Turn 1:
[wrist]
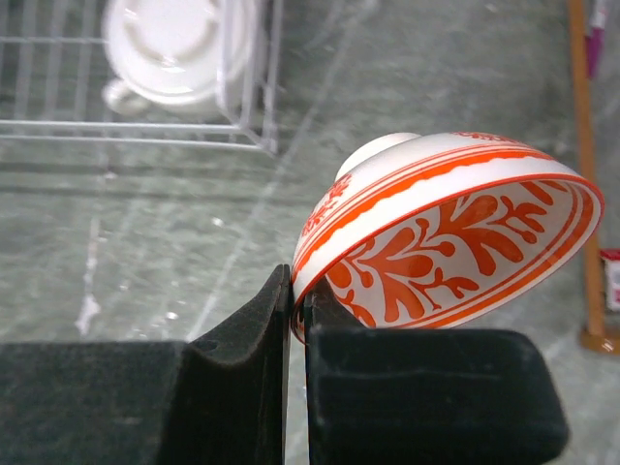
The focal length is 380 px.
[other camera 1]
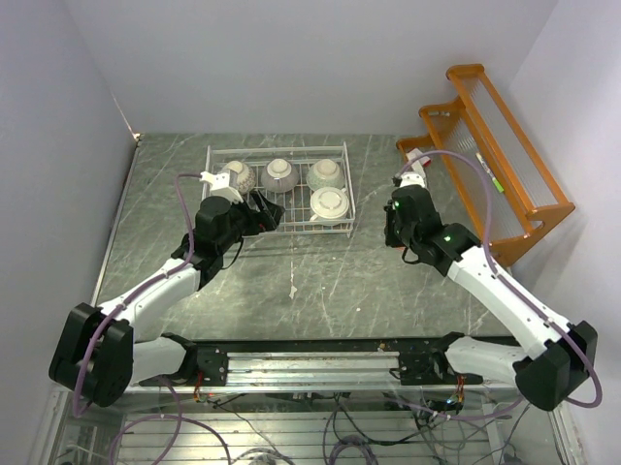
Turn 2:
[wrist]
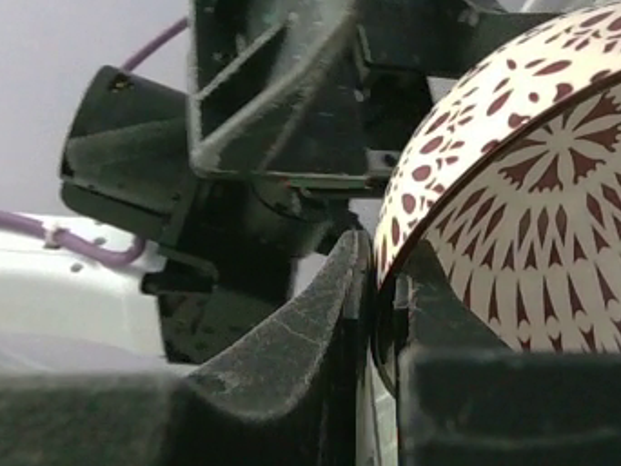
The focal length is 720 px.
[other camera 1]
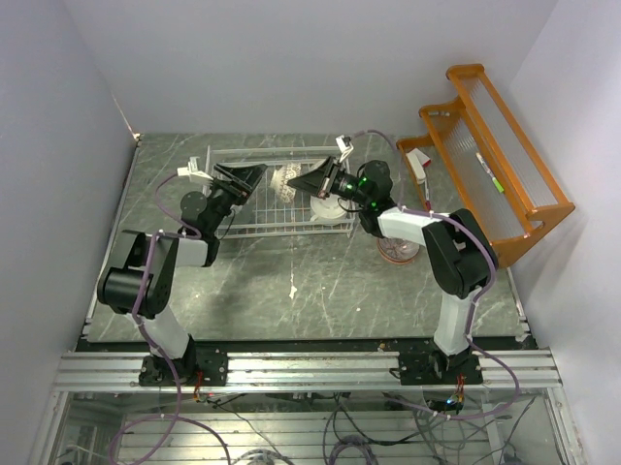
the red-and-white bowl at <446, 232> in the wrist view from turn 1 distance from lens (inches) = 6.9
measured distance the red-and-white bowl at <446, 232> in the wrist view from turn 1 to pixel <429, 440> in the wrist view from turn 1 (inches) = 6.1
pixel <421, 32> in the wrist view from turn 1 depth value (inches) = 12.9
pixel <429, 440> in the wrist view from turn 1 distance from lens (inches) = 1.2
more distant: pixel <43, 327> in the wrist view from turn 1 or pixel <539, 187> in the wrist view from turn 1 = pixel <43, 327> in the wrist view from turn 1
